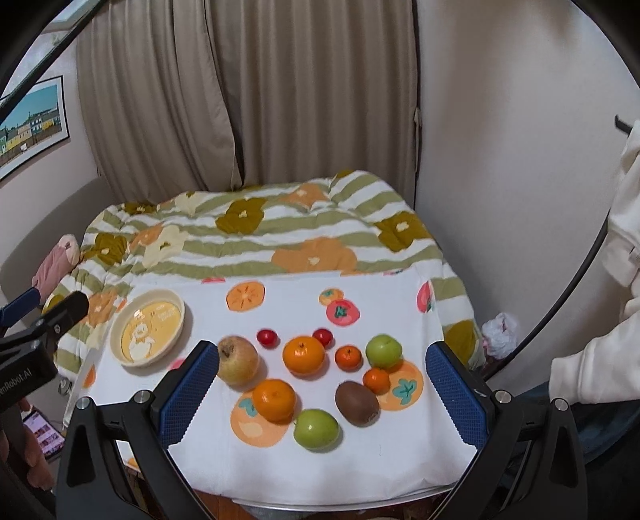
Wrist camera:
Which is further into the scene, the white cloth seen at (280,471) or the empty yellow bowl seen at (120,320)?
The empty yellow bowl.

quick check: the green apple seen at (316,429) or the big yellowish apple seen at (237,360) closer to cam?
The green apple.

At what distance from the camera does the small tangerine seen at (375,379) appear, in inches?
12.2 inches.

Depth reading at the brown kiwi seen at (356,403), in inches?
11.1 inches.

